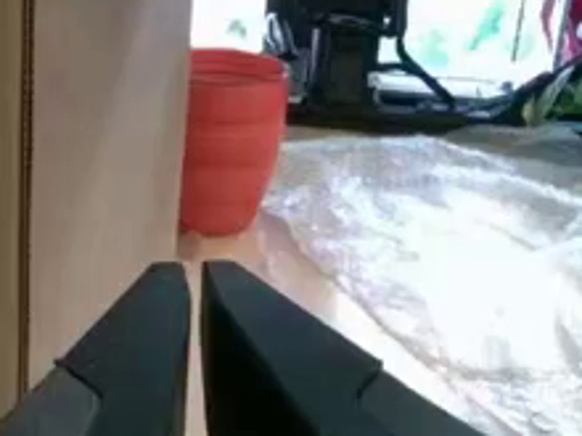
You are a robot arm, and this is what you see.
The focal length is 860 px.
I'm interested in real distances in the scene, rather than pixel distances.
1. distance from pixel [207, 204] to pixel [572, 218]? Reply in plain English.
Straight-line distance, pixel [207, 204] to pixel [572, 218]: 224 millimeters.
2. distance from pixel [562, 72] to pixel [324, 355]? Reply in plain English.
Straight-line distance, pixel [562, 72] to pixel [324, 355]: 676 millimeters.
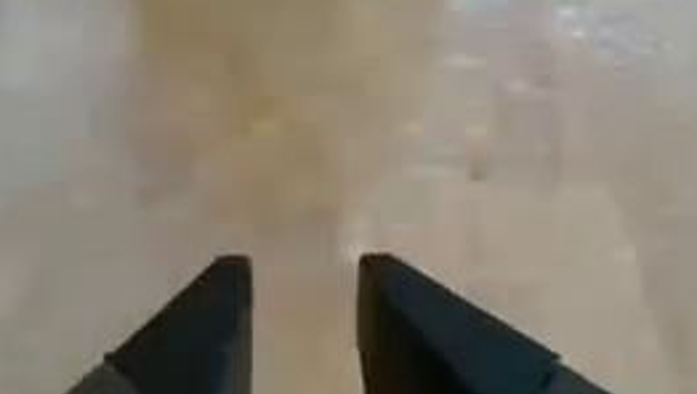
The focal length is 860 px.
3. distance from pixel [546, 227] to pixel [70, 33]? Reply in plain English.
Straight-line distance, pixel [546, 227] to pixel [70, 33]: 156 millimeters.
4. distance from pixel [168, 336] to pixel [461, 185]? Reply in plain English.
Straight-line distance, pixel [168, 336] to pixel [461, 185]: 177 millimeters.
